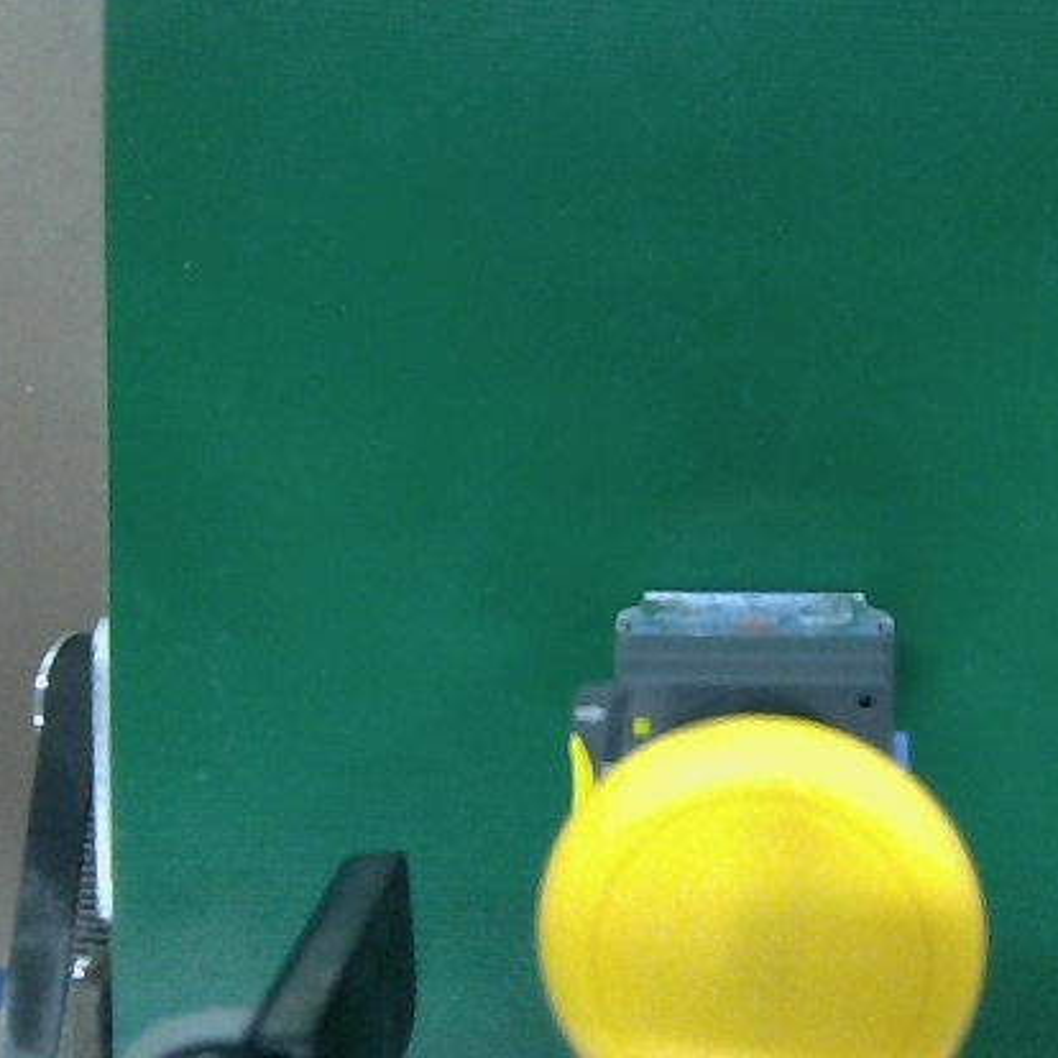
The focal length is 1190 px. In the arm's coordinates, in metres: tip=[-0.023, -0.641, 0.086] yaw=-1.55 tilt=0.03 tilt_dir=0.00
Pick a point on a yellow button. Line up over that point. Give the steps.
Yellow button: at (760, 893)
Spot straight below the gripper: (764, 872)
Offset right in the image: about -0.003 m
Offset up in the image: about 0.012 m
Image right, in the arm's axes = (cos(yaw), sin(yaw)) = (cos(-1.55), sin(-1.55)) = (0.021, -1.000)
Image up, in the arm's axes = (-sin(yaw), cos(yaw)) = (1.000, 0.021)
Move = offset right * image right + offset up * image up = -0.003 * (0.021, -1.000) + 0.012 * (1.000, 0.021) = (0.012, 0.003) m
Target = tip + move = (-0.023, -0.641) + (0.012, 0.003) = (-0.011, -0.638) m
Length of the move = sqrt(0.012^2 + 0.003^2) = 0.012 m
Lined up before the move (within 0.02 m)? 0.012 < 0.02, so yes
